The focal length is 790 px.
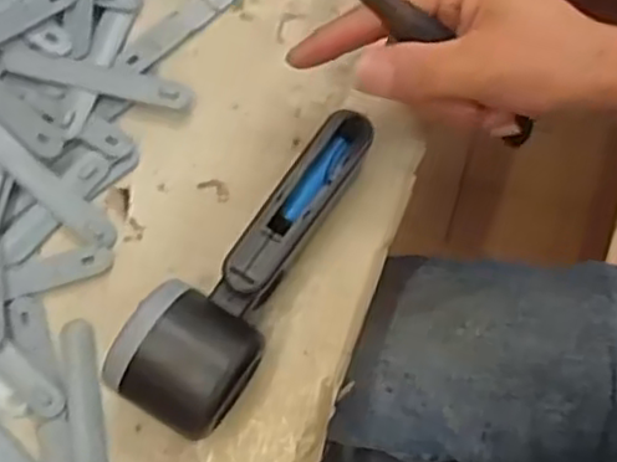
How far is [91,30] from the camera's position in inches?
16.60

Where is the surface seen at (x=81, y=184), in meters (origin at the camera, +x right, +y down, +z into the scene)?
(-0.112, -0.023, 0.401)

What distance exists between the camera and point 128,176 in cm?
41.0

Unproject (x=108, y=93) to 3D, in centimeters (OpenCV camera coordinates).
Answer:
(-10.1, -6.9, 41.4)

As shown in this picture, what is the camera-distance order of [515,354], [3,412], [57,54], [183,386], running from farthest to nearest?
[515,354], [57,54], [3,412], [183,386]

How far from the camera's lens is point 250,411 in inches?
15.12

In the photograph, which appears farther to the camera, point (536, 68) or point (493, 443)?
point (493, 443)

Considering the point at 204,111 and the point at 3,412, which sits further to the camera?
the point at 204,111

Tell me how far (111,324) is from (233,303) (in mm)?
73

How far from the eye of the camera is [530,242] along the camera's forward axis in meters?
1.066

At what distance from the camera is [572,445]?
48.0cm

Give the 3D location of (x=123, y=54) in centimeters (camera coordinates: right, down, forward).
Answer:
(-9.6, -9.2, 42.4)

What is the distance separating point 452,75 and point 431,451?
260mm

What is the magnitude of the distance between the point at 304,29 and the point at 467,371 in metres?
0.223

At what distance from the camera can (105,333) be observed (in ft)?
1.290

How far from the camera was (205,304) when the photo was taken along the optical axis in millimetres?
362

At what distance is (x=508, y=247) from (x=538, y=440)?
0.620 m

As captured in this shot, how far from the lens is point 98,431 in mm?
377

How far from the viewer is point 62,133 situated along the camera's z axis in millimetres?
404

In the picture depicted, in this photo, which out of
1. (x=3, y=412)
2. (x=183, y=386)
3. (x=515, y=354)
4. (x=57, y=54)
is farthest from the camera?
(x=515, y=354)

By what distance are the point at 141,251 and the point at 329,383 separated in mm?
116

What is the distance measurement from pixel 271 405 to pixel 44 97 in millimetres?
194
